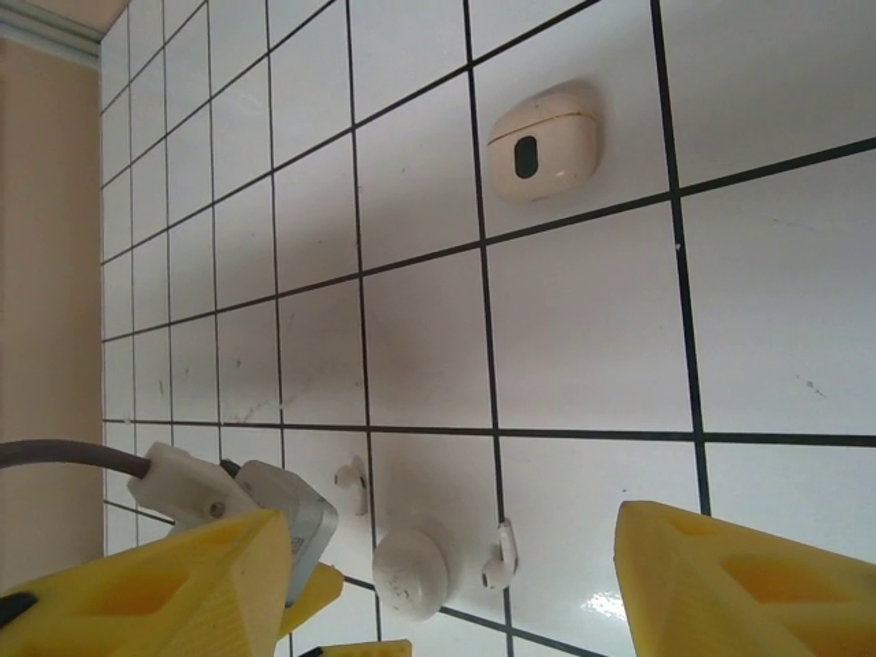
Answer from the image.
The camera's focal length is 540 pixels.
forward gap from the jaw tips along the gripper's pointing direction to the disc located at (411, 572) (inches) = 5.4
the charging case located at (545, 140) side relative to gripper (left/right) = right
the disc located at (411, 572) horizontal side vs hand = left
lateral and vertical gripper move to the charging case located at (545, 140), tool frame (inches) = right 1.8, then up 1.7
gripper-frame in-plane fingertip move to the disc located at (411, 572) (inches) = left 0.7, then down 6.9
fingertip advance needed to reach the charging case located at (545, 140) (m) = 0.184
